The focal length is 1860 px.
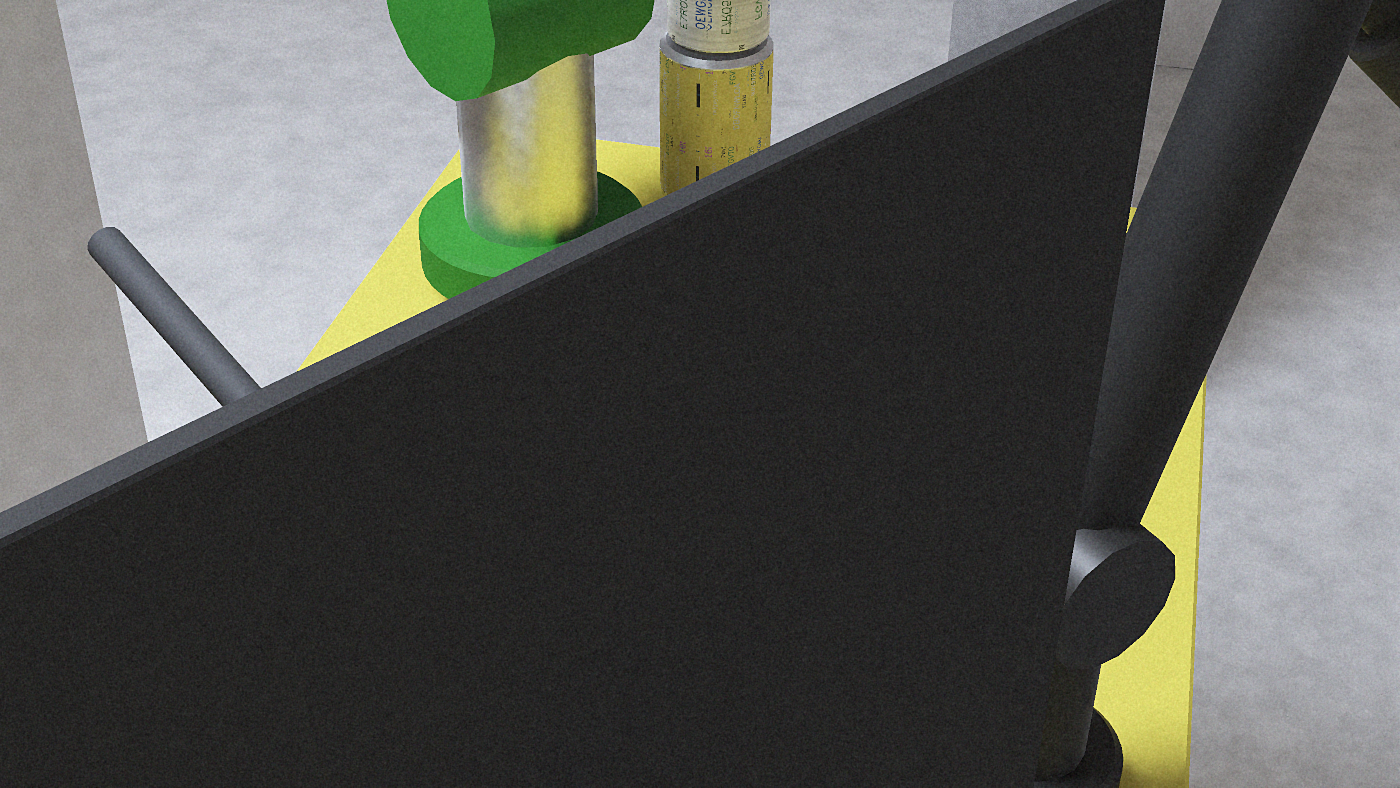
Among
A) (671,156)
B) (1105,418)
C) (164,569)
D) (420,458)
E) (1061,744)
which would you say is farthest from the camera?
(671,156)

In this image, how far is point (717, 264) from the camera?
39.4cm

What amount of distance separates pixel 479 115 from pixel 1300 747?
3.985 ft

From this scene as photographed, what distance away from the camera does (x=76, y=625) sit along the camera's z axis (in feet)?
1.022

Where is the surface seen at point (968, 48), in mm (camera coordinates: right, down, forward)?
(287, -370, 1986)

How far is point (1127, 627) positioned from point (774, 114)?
2335 millimetres

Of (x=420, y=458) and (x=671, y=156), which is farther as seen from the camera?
(x=671, y=156)

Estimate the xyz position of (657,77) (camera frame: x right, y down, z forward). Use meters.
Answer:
(-0.071, -0.530, 3.108)

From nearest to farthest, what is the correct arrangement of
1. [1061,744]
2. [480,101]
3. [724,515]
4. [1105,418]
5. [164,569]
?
[164,569], [724,515], [1105,418], [1061,744], [480,101]

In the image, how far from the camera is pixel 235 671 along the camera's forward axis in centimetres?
34.4

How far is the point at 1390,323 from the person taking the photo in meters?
2.527

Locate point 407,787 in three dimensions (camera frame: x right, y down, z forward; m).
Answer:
(-0.062, 0.084, 0.396)

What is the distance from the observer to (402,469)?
352 millimetres

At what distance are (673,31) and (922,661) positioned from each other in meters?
0.710

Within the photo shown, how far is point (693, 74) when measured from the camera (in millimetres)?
1178

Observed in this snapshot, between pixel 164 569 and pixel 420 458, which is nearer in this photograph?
pixel 164 569

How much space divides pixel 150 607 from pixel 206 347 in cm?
71.3

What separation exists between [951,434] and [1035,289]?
45 mm

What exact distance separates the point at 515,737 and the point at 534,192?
723 mm

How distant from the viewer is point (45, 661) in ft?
1.018

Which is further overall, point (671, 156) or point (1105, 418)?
point (671, 156)

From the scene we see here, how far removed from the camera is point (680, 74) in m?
1.183

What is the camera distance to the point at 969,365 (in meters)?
0.491
